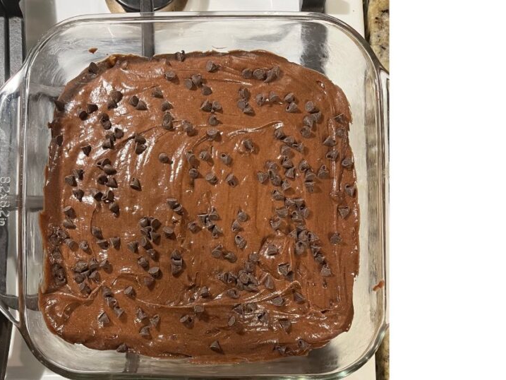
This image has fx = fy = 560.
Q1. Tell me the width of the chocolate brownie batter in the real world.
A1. 19.2 cm

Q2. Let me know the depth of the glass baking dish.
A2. Estimated at 35.0 cm.

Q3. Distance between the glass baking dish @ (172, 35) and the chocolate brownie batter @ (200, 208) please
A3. roughly 11.0 cm

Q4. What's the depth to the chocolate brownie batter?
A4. It's about 33.8 cm away.

